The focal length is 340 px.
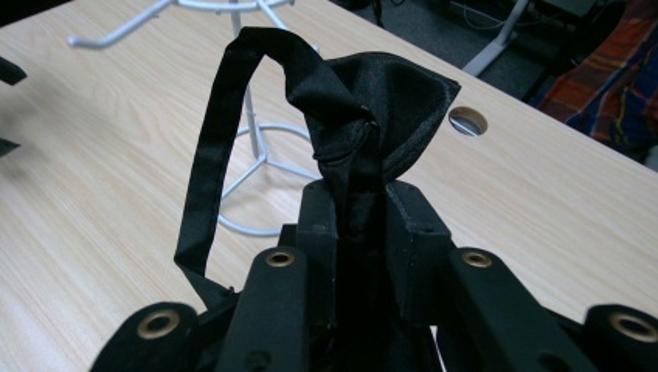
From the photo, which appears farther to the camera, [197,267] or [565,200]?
[565,200]

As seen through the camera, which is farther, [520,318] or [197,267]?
[197,267]

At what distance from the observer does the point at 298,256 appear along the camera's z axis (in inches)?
2.85

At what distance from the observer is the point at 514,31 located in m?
1.591

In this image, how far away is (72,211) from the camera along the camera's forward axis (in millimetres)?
315

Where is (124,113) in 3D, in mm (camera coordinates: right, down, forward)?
(-233, -82, 384)

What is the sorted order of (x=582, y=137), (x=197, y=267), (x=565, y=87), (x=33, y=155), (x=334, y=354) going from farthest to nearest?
(x=565, y=87), (x=582, y=137), (x=33, y=155), (x=197, y=267), (x=334, y=354)

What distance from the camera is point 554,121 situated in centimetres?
43.2

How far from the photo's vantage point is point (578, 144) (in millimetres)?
414

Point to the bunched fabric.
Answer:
(373, 109)

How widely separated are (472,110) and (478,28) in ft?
4.819

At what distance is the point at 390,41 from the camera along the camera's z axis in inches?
19.54

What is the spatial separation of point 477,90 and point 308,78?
427mm

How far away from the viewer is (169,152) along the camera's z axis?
1.180 feet

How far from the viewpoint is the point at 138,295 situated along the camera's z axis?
278mm

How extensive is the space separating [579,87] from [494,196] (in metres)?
0.775

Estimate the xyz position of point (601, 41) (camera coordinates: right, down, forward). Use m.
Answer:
(0.753, -0.400, 0.924)

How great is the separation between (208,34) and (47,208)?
11.72 inches
